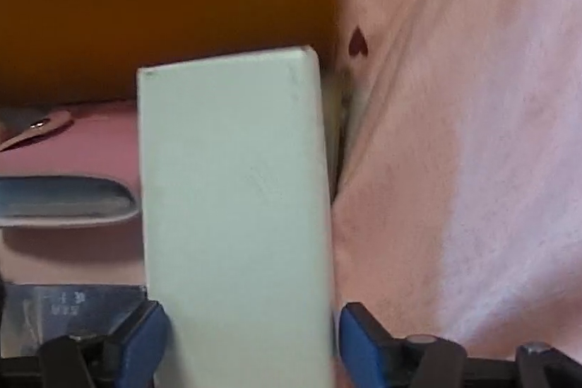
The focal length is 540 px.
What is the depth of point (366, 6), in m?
0.236
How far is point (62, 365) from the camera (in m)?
0.082
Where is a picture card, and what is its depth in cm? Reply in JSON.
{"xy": [65, 306], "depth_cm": 16.7}
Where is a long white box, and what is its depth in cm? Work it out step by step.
Pixel: (234, 221)
Edge pixels: (144, 255), (330, 244)
Span in pixels = √((330 - 144)² + (255 - 244)²) = 186 px
Actual span ≈ 4.7 cm
Depth = focal length · actual span / span in pixels = 540 · 4.7 / 186 = 13.6 cm
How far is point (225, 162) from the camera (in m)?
0.135
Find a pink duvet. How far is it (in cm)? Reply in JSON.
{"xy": [580, 101], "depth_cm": 12.5}
